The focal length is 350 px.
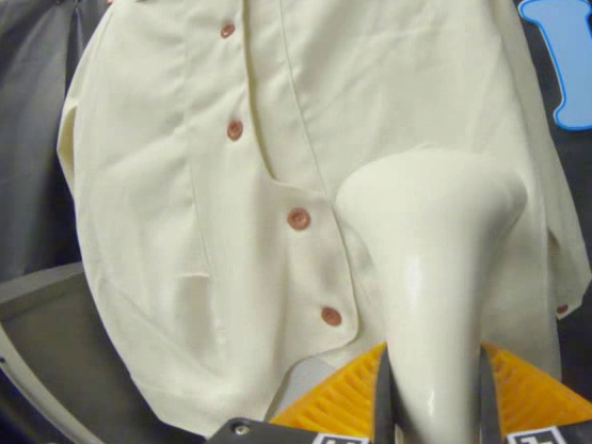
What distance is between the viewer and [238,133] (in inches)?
9.02

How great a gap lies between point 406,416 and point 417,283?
0.193 feet

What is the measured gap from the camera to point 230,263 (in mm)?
236

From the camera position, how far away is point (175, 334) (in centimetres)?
26.6

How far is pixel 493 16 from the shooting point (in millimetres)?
170

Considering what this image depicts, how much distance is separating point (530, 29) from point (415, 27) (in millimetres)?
418

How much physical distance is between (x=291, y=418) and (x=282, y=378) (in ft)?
0.500

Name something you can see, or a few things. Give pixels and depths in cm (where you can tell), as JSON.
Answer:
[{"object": "grey desk", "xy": [35, 315]}, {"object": "shirt", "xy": [282, 122], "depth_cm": 22.1}, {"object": "steamer", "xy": [431, 283], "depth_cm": 11.8}]

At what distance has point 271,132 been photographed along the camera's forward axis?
22.4 cm

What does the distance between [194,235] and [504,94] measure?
0.235m

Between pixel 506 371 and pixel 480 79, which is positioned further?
pixel 480 79

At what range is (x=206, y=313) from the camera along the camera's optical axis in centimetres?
25.4

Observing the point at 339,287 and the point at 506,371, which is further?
the point at 339,287

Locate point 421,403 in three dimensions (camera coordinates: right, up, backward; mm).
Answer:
(37, -75, -103)

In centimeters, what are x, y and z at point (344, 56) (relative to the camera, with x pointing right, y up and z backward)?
(2.3, 12.4, -20.6)

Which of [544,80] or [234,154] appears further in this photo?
[544,80]

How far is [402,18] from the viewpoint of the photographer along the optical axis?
19.2 centimetres

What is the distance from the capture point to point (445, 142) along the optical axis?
187 millimetres
